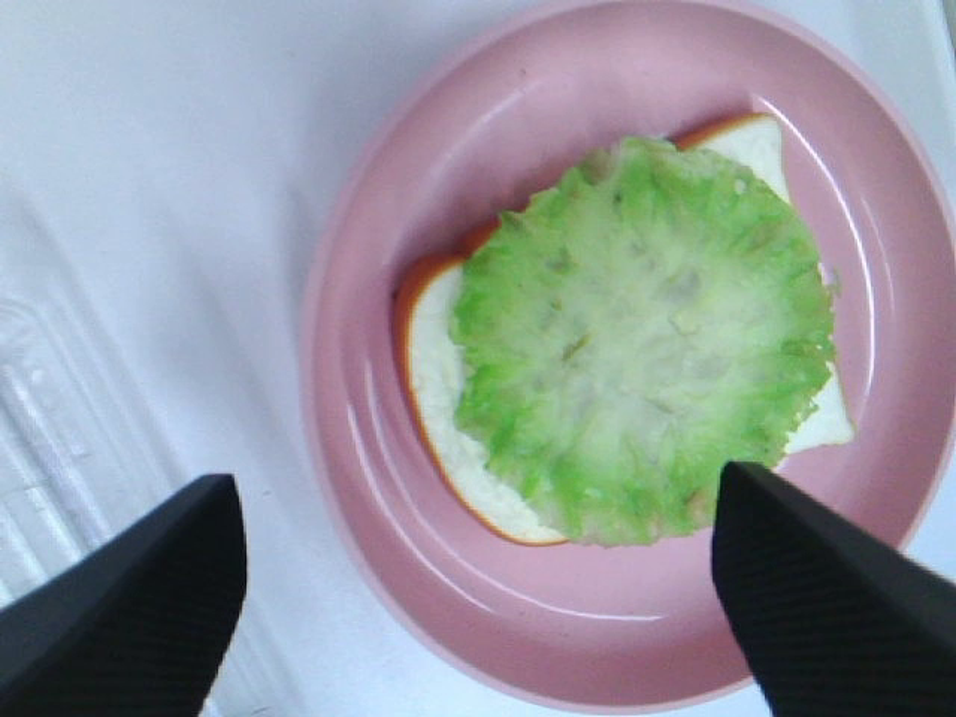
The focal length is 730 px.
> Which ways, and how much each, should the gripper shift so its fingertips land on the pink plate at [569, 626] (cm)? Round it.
right: 3 cm, down: 11 cm, forward: 9 cm
